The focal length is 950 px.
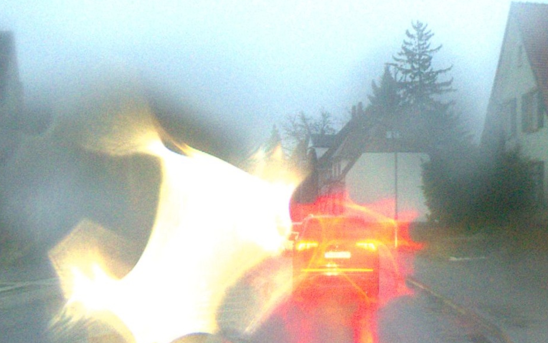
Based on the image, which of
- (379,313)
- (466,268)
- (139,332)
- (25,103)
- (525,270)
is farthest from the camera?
(466,268)

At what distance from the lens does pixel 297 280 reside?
732 inches

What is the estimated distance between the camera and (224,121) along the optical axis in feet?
39.9

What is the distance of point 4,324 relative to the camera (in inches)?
223

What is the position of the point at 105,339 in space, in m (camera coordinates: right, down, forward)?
(-2.05, 1.96, 11.90)

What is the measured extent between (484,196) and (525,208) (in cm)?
171

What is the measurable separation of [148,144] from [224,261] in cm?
166

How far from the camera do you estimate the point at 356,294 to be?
61.0 feet

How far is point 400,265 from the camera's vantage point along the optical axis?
18.6 m

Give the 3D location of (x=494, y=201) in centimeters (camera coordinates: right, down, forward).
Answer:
(777, 100, 3310)

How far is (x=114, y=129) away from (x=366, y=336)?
8.19 meters

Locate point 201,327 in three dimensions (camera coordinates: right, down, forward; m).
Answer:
(-0.90, 1.86, 11.99)

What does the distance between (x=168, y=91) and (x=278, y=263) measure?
7058 millimetres

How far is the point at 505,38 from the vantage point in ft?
136

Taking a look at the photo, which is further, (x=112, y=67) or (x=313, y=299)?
(x=313, y=299)

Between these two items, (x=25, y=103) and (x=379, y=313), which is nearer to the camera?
(x=25, y=103)

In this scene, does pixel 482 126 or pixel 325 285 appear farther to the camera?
pixel 482 126

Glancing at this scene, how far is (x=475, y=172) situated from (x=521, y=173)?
171 centimetres

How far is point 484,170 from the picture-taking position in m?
33.4

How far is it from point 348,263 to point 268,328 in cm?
534

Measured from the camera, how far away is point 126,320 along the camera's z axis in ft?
38.9

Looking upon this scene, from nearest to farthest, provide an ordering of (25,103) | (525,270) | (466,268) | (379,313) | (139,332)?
(25,103) < (139,332) < (379,313) < (525,270) < (466,268)

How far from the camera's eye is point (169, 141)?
474 inches
